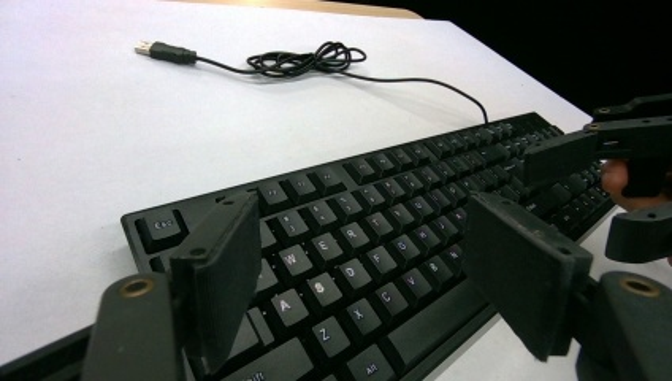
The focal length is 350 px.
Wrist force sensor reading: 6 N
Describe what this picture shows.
A black computer keyboard with a coiled USB cable lies on a white surface, with black gripper jaws reaching in from the edges of the view.
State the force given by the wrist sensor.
6 N
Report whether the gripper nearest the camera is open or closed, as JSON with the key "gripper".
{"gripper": "open"}
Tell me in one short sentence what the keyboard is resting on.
The keyboard is on a white surface.
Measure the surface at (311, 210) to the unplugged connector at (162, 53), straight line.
about 7.8 inches
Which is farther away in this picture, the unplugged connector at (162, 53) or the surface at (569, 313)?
the unplugged connector at (162, 53)
